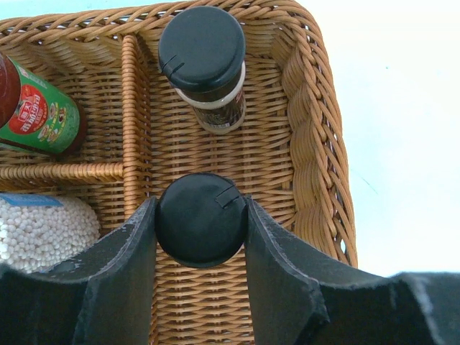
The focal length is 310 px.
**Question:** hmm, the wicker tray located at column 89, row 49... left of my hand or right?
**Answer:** left

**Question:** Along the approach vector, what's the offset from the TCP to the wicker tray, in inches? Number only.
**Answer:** 5.1

